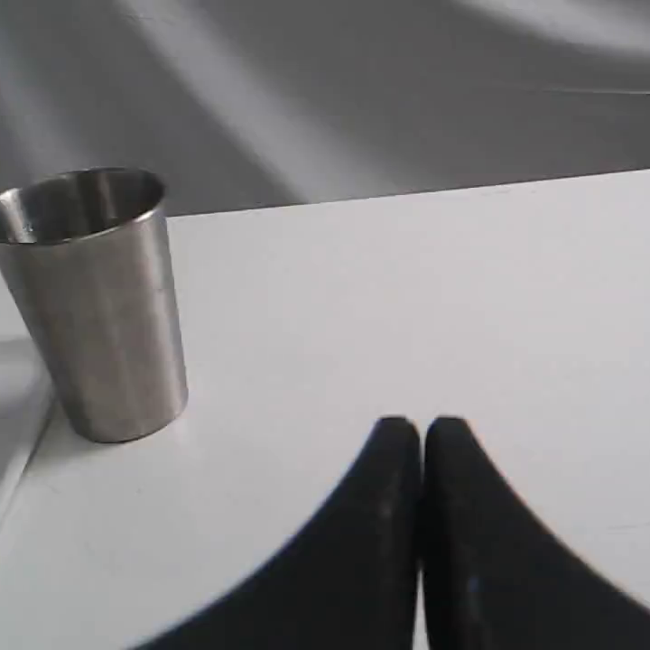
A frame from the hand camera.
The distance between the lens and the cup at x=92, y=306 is 37.5 centimeters.
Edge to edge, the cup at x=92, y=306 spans 7.4 centimeters.
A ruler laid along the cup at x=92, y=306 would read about 14.2 centimeters.
